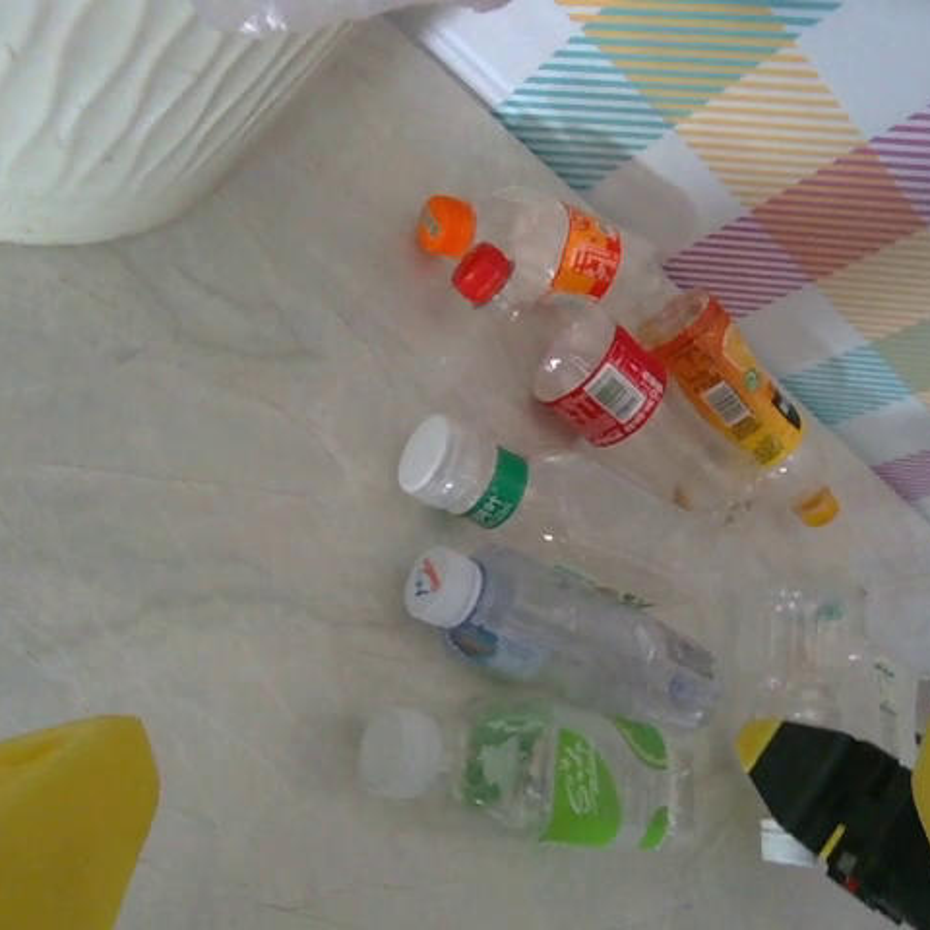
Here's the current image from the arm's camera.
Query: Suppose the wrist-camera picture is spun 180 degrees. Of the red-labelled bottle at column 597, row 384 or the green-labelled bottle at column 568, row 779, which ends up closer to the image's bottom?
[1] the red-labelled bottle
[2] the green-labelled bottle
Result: [1]
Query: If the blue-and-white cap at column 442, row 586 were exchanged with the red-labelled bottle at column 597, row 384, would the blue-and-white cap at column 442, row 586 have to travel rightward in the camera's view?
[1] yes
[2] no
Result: [1]
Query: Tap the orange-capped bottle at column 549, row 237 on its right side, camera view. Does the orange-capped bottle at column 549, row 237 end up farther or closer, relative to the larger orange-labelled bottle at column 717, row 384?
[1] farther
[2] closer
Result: [1]
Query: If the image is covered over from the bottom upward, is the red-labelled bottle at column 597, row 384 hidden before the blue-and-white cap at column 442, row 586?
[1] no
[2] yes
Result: [1]
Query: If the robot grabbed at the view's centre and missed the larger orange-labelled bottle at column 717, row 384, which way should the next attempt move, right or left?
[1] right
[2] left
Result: [1]
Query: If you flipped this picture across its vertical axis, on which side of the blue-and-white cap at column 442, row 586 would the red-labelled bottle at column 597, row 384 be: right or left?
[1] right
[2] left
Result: [2]
